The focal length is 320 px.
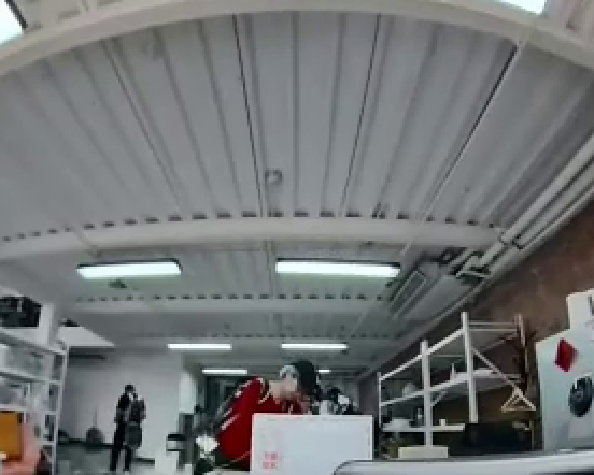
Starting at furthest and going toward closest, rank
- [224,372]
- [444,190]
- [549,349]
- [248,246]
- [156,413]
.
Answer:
[224,372] > [156,413] > [248,246] > [444,190] > [549,349]

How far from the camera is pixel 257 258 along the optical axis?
383.4 cm

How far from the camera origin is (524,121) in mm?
2157

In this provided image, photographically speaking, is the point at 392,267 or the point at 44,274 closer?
the point at 392,267

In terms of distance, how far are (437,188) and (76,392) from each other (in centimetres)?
589.3

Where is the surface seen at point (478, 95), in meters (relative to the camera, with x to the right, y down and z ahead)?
(1.143, -0.962, 2.043)

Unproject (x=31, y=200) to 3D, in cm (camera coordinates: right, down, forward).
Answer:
(-246.5, -52.3, 263.5)

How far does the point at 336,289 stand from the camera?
4.585 meters

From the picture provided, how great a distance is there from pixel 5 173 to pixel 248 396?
109.63 inches

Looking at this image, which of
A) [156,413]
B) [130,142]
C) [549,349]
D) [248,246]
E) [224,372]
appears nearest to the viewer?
[549,349]

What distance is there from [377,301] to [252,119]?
3369 millimetres

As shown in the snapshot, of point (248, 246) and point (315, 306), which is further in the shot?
point (315, 306)

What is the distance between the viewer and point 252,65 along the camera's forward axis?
6.345ft

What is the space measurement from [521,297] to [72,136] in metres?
4.061

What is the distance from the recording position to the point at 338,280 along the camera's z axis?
4.333 m

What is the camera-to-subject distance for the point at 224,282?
4.361 meters

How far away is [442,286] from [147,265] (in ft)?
10.714

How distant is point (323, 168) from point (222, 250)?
5.139 feet

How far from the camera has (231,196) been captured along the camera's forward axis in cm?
292.0

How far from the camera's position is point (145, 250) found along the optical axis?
3551 millimetres

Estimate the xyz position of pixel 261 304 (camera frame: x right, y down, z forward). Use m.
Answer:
(-0.525, 0.976, 4.771)

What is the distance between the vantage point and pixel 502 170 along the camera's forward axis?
2587 mm

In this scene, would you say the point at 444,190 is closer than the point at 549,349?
No
